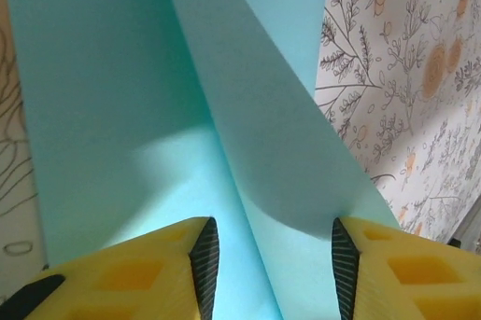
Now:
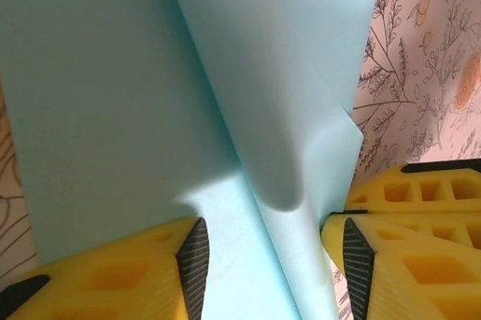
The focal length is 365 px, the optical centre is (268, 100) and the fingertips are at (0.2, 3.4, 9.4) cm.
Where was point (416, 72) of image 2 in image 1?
[379, 58]
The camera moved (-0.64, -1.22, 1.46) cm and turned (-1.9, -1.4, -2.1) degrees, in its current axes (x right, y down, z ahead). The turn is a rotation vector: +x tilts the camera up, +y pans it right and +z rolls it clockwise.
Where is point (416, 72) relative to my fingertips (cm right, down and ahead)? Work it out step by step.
Match in image 1: (379, 58)
Lens distortion: small
Without the rotation = (379, 58) rotated by (1.9, 1.4, 2.1) degrees = (391, 50)
Parallax in x = 391 - 416 = -25 px
Pixels from centre = 391 - 268 = 123 px
Depth = (focal length · move right - pixels from centre · move ahead) / parallax = (365 · (-0.64) - 123 · 1.46) / (-25) = (-233.6 - 179.58) / (-25) = -413.18 / (-25) = 16.5 cm
Right of the camera = (x - centre x) · depth / focal length = (416 - 268) · 16.5 / 365 = 6.7 cm
Down from the camera = (y - centre y) · depth / focal length = (72 - 100) · 16.5 / 365 = -1.3 cm
Offset = (right, down, depth) - fingertips = (6.7, -1.3, 16.5) - (0.2, 3.4, 9.4) = (6.5, -4.7, 7.1) cm
Is that point where the fingertips would close? no
